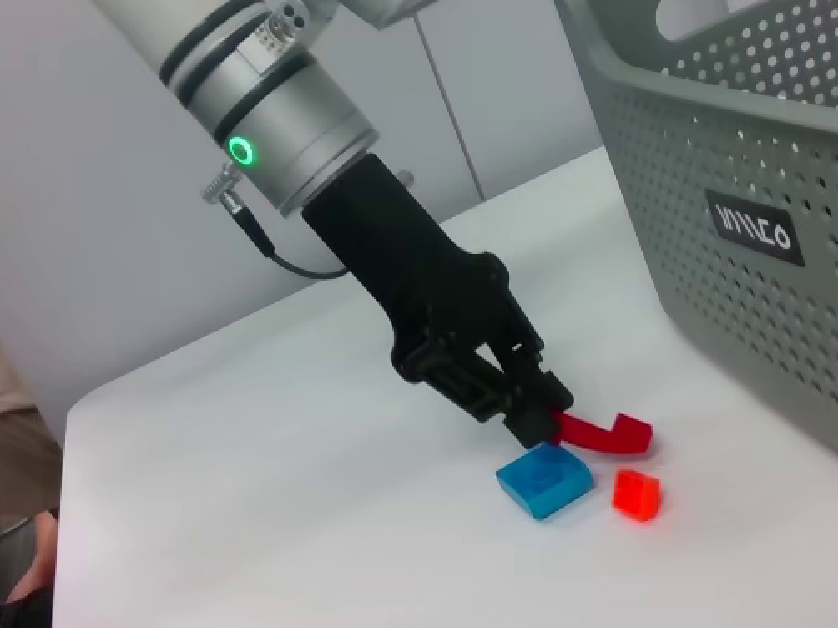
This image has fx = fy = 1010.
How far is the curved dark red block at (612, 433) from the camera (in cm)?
43.9
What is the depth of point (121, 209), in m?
0.777
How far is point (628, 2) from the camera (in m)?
0.527
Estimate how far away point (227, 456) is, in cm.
60.4
